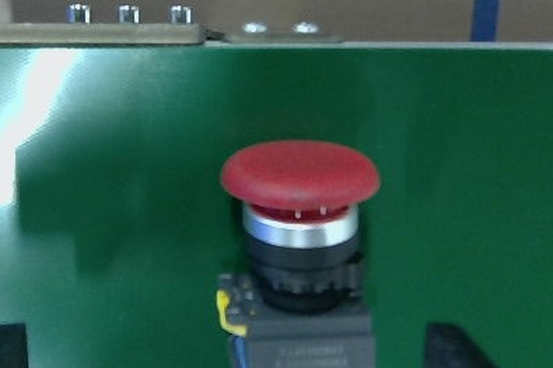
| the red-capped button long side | 0.044 m |
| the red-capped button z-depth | 0.175 m |
